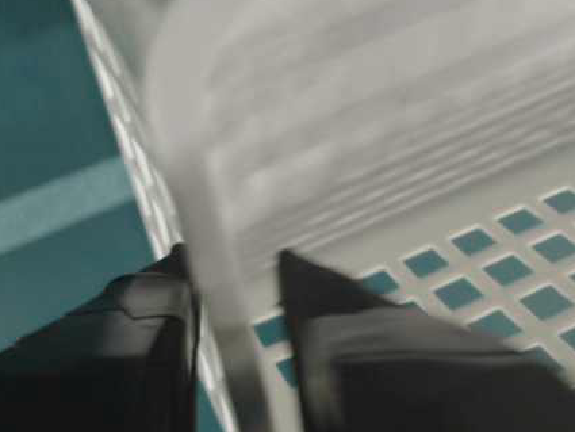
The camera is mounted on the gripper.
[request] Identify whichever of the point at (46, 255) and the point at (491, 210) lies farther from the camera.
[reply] That would be the point at (491, 210).
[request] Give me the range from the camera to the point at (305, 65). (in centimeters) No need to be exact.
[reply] It's roughly 22 centimeters from the lens.
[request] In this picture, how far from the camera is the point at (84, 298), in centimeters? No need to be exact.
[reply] Roughly 23 centimeters from the viewpoint.
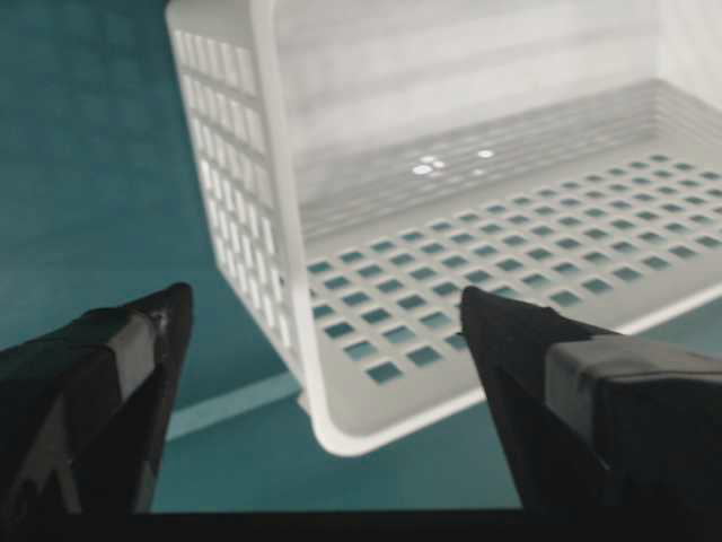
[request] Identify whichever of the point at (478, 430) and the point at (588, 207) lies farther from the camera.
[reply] That would be the point at (478, 430).
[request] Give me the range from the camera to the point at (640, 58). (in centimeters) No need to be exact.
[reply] It's roughly 37 centimeters from the lens.
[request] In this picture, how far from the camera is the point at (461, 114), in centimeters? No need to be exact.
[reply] Roughly 33 centimeters from the viewpoint.
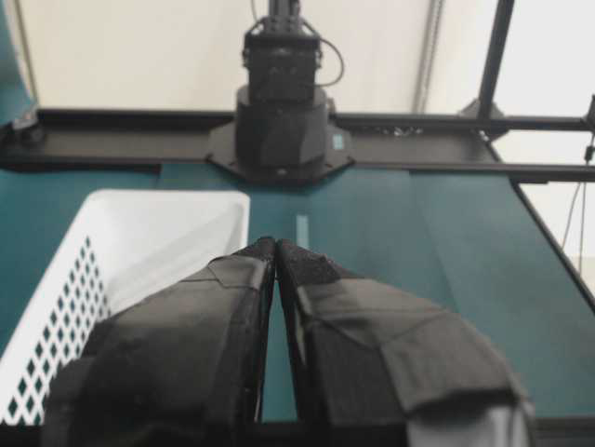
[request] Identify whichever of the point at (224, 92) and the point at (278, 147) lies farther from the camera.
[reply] That would be the point at (224, 92).
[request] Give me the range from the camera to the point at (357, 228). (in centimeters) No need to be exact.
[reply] It's roughly 69 centimeters from the lens.
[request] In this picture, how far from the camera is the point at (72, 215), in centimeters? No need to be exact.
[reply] Roughly 70 centimeters from the viewpoint.
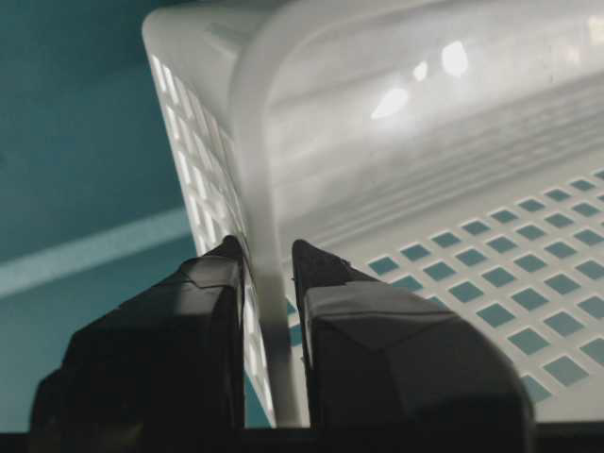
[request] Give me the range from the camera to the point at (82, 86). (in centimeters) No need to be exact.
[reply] It's roughly 21 centimeters from the lens.
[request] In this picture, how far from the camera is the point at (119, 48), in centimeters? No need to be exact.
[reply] Roughly 21 centimeters from the viewpoint.
